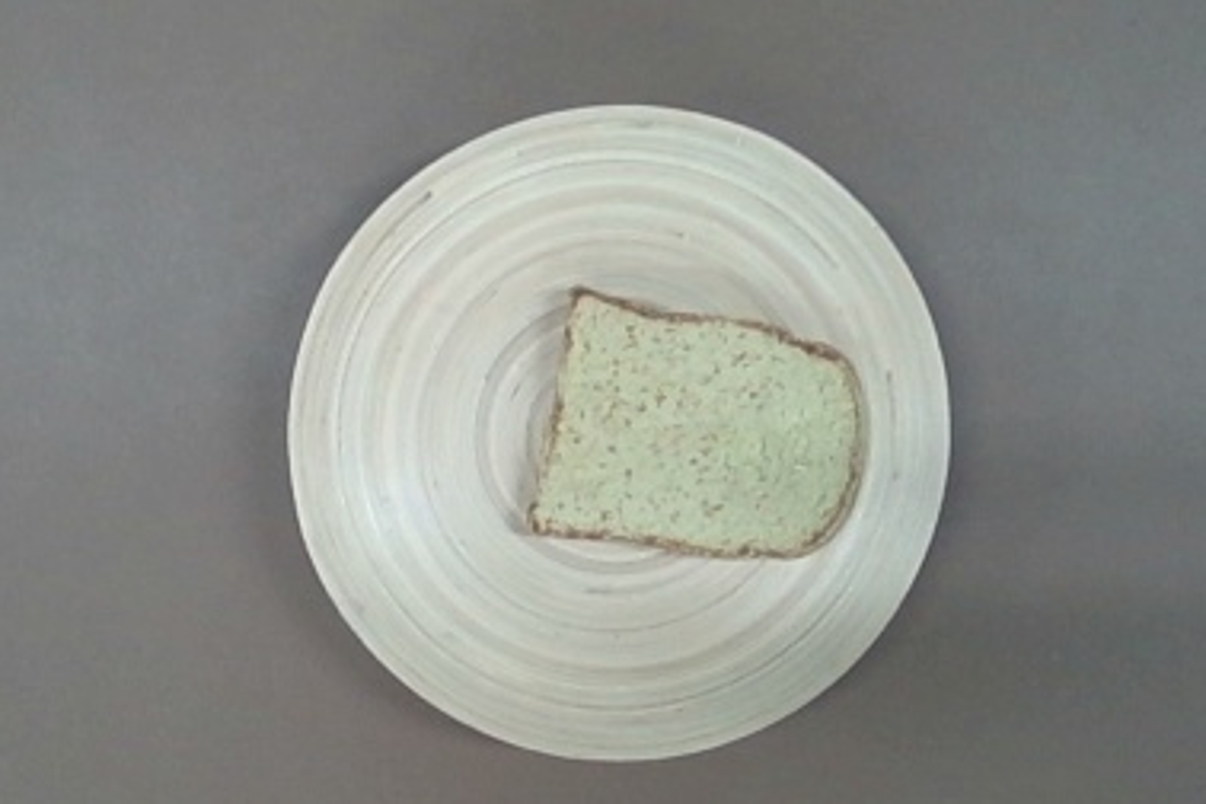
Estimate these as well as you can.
Identify which is larger in the physical world, the bread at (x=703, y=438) or the plate at (x=585, y=649).
A: the bread B: the plate
B
Is the bread down or up from the plate at (x=585, y=649), going by the image?
A: up B: down
A
